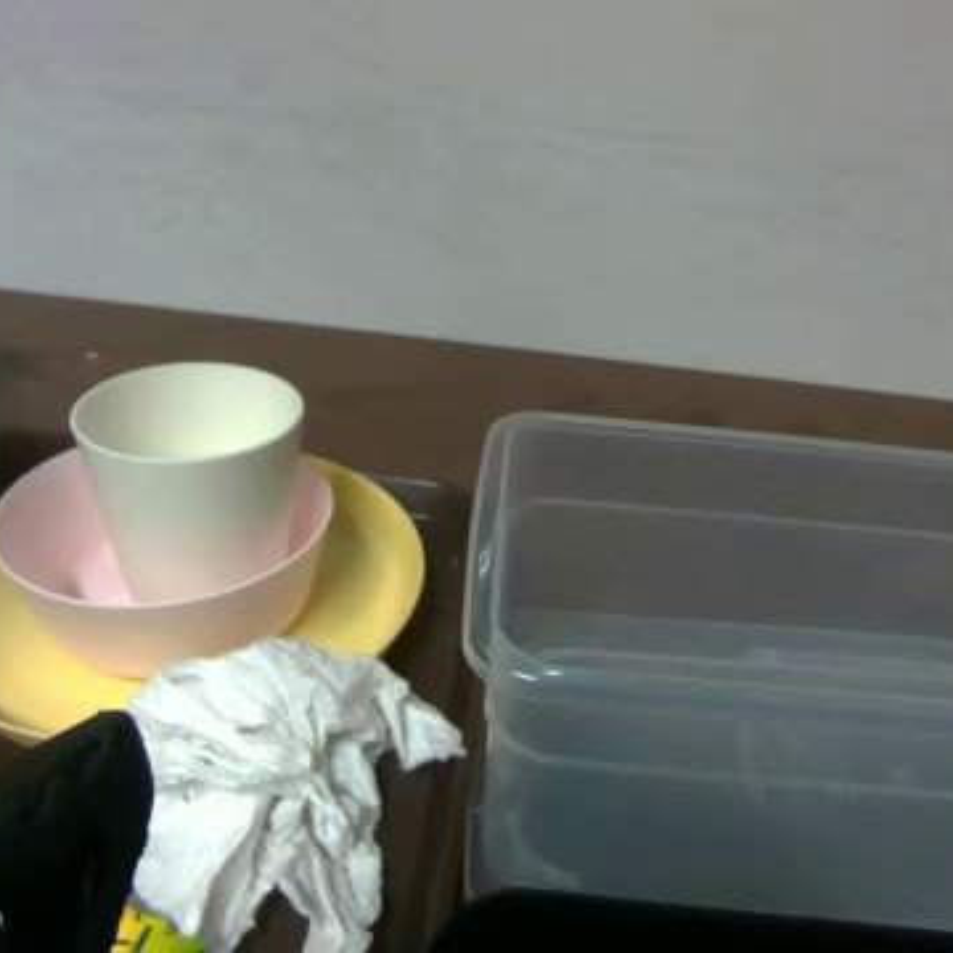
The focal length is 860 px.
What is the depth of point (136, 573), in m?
0.30
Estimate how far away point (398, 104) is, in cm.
53.8
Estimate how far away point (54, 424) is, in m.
0.46
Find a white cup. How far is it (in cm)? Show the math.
Pixel: (183, 427)
Edge pixels: (171, 366), (244, 581)
Size in pixels = sqrt((244 - 171)^2 + (581 - 366)^2) = 227 px
True size: about 8.6 cm
Depth = focal length * true size / size in pixels = 860 * 8.6 / 227 = 32.6 cm
